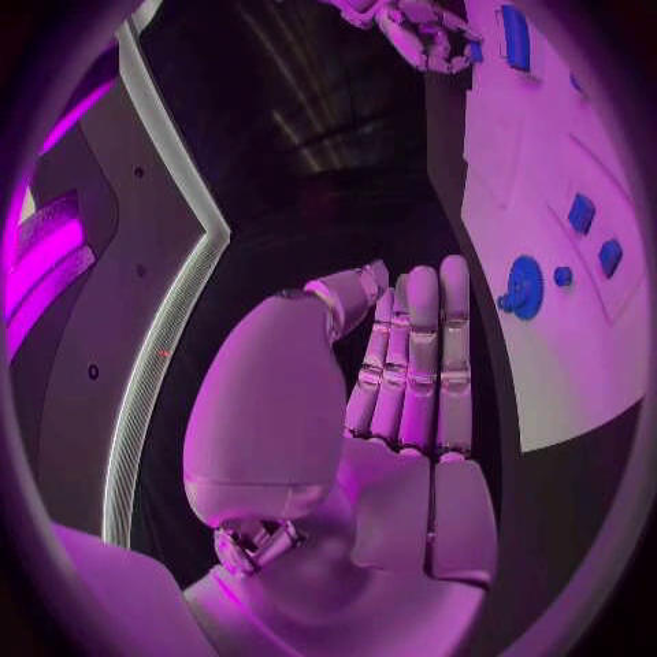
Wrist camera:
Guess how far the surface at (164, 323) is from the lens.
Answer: Looks like 956 mm.
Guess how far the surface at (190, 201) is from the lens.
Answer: Looks like 1176 mm.
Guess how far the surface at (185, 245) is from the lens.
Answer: Looks like 1135 mm.
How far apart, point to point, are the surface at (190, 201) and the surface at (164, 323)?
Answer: About 876 mm.
